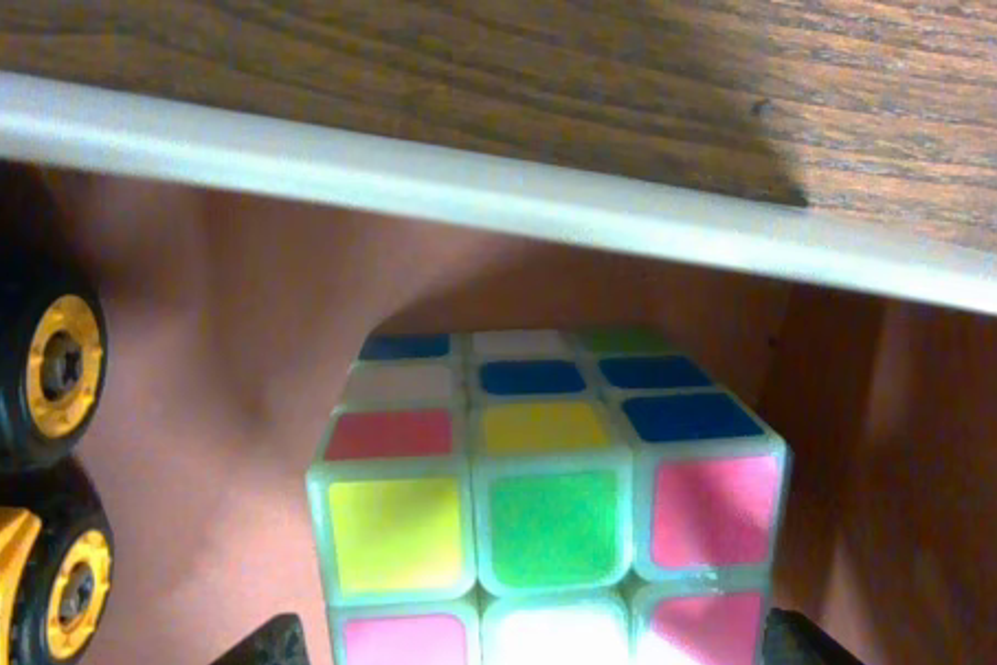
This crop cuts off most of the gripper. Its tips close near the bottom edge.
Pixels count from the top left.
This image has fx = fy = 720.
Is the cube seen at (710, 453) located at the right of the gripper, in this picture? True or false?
true

